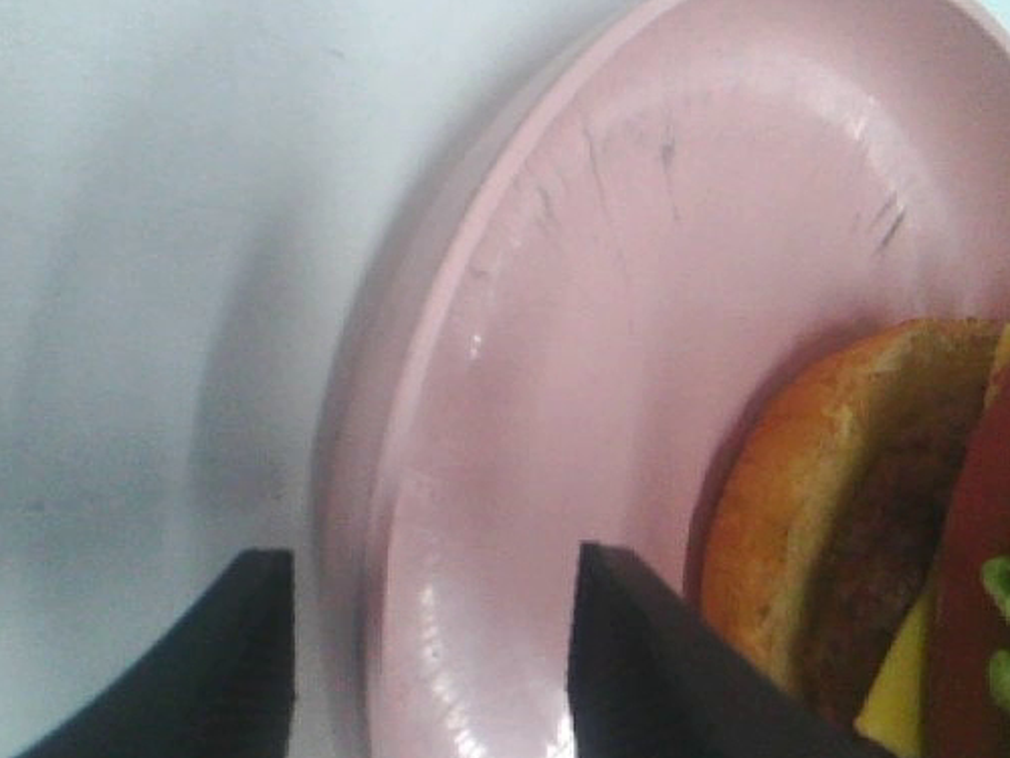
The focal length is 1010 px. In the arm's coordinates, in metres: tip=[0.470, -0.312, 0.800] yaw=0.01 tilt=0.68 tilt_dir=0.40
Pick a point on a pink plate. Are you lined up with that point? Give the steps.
Pink plate: pixel (806, 152)
Going straight down, the gripper lands at: (362, 587)
Error right in the image ≈ 0.121 m
Error up in the image ≈ 0.063 m
Image right, in the arm's axes = (cos(yaw), sin(yaw)) = (cos(0.01), sin(0.01)) = (1.000, 0.010)
Image up, in the arm's axes = (-sin(yaw), cos(yaw)) = (-0.010, 1.000)
Move = error right × image right + error up × image up = 0.121 × (1.000, 0.010) + 0.063 × (-0.010, 1.000) = (0.120, 0.064) m
New position = tip + move = (0.470, -0.312) + (0.120, 0.064) = (0.590, -0.248) m
Length of the move = √(0.120² + 0.064²) = 0.136 m
Lined up (within 0.02 m)? 0.136 ≥ 0.02, so no
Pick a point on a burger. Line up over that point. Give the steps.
Burger: pixel (891, 550)
Going straight down, the gripper lands at: (362, 587)
Error right in the image ≈ 0.091 m
Error up in the image ≈ -0.006 m, after correcting for the viewing angle (in raw pixels, the point is above the landing spot)
Image right, in the arm's axes = (cos(yaw), sin(yaw)) = (cos(0.01), sin(0.01)) = (1.000, 0.010)
Image up, in the arm's axes = (-sin(yaw), cos(yaw)) = (-0.010, 1.000)
Move = error right × image right + error up × image up = 0.091 × (1.000, 0.010) + (-0.006) × (-0.010, 1.000) = (0.091, -0.005) m
New position = tip + move = (0.470, -0.312) + (0.091, -0.005) = (0.561, -0.317) m
Length of the move = √(0.091² + (-0.005)²) = 0.091 m
Lined up already (within 0.02 m)? 0.091 ≥ 0.02, so no
